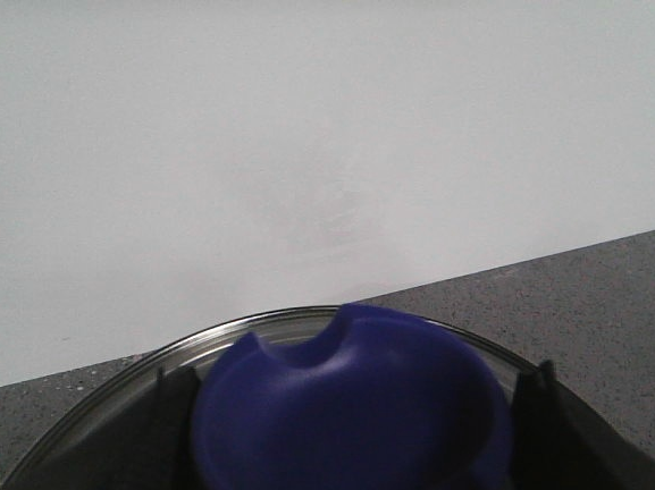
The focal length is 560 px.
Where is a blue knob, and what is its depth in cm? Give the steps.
Pixel: (366, 431)
Opposite edges: (192, 424), (510, 424)
Span in the image = 510 - 192 = 318 px
Actual span ≈ 5.8 cm
Depth = focal length * actual span / span in the image = 560 * 5.8 / 318 = 10.2 cm
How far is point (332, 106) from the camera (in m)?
0.357
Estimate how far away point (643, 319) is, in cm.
44.2
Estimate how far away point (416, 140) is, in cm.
39.4
